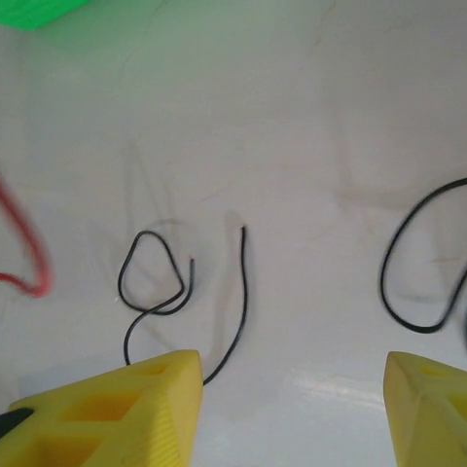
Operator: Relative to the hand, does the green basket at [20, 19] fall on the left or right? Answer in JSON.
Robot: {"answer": "left"}
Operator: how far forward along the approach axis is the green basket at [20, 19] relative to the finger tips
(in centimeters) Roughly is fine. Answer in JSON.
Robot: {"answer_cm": 35}
